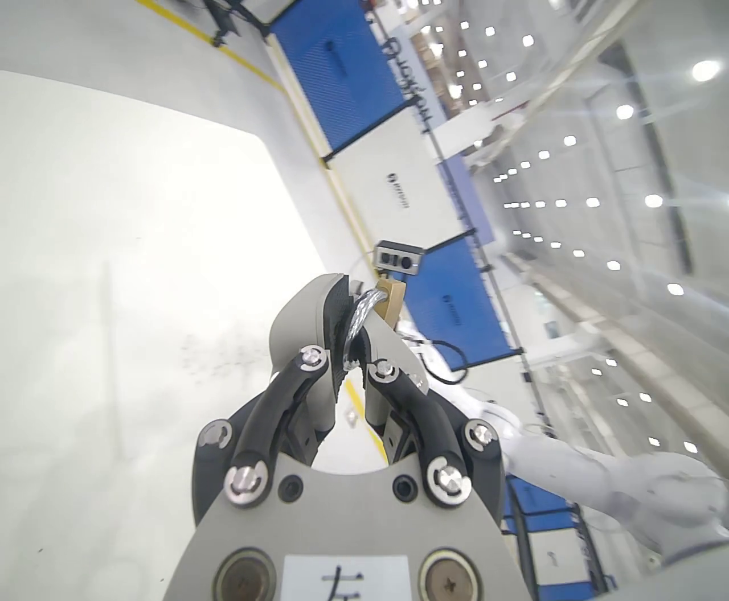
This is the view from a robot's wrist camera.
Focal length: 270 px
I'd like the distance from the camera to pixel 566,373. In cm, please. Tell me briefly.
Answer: Pixel 566,373 lies at roughly 579.6 cm from the camera.
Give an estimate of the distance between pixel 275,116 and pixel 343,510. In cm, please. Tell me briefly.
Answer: Between pixel 275,116 and pixel 343,510, the distance is 284.8 cm.
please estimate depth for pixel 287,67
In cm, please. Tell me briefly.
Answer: The range from the camera to pixel 287,67 is 267.3 cm.
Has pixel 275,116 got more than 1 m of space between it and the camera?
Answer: Yes.
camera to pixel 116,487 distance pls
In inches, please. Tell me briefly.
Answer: From where the picture was taken, pixel 116,487 is about 8.6 in away.
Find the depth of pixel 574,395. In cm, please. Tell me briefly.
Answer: Pixel 574,395 has a depth from the camera of 533.4 cm.
